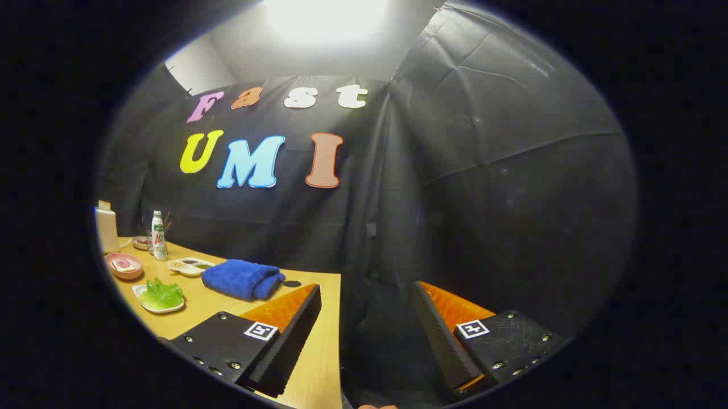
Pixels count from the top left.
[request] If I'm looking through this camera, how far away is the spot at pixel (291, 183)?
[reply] Depth: 628 mm.
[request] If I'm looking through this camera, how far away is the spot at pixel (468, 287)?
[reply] Depth: 470 mm.
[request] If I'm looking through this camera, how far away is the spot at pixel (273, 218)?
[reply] Depth: 626 mm.
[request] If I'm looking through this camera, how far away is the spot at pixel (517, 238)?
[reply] Depth: 396 mm.
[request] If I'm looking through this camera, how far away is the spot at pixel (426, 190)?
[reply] Depth: 622 mm.
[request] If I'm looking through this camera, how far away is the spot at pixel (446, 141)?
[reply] Depth: 560 mm.
